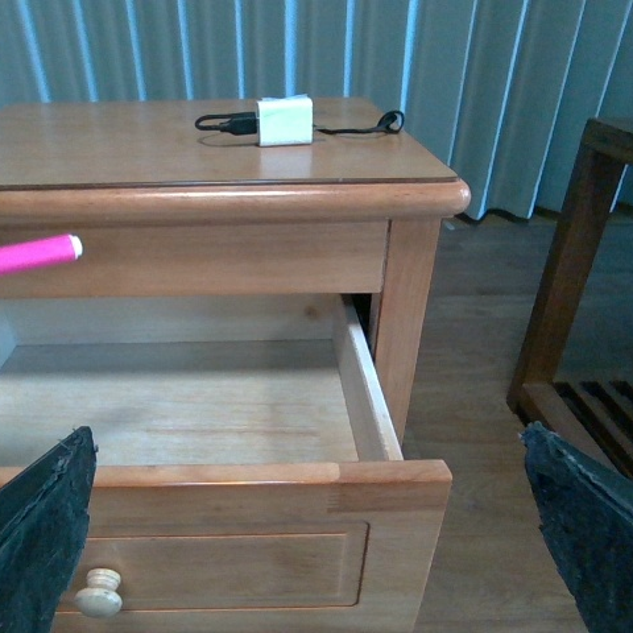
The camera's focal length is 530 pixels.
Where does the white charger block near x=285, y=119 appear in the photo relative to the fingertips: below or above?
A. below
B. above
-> B.
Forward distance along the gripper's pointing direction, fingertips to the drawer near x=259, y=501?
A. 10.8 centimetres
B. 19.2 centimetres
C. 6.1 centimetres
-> A.
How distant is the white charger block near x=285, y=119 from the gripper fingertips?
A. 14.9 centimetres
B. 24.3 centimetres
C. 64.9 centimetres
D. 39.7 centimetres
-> D.
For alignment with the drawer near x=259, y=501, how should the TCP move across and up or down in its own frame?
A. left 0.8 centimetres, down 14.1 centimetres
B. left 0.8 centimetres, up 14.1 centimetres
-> A.
